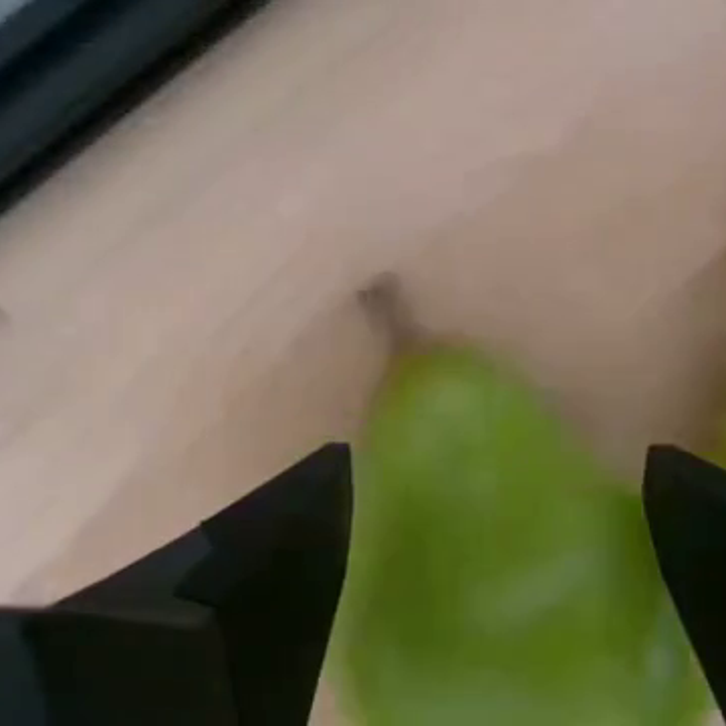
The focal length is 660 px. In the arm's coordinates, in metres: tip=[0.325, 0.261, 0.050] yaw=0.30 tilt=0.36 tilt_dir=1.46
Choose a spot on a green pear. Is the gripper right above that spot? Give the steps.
Green pear: at (491, 545)
Going straight down, the gripper lands at: (473, 463)
Offset right in the image ~ 0.003 m
Offset up in the image ~ -0.014 m
Image right, in the arm's axes = (cos(yaw), sin(yaw)) = (cos(0.30), sin(0.30)) = (0.955, 0.296)
Image up, in the arm's axes = (-sin(yaw), cos(yaw)) = (-0.296, 0.955)
Move = offset right * image right + offset up * image up = 0.003 * (0.955, 0.296) + (-0.014) * (-0.296, 0.955) = (0.007, -0.012) m
New position = tip + move = (0.325, 0.261) + (0.007, -0.012) = (0.332, 0.249) m
Length of the move = sqrt(0.007**2 + (-0.012)**2) = 0.014 m
Lined up (within 0.02 m)? 0.014 < 0.02, so yes
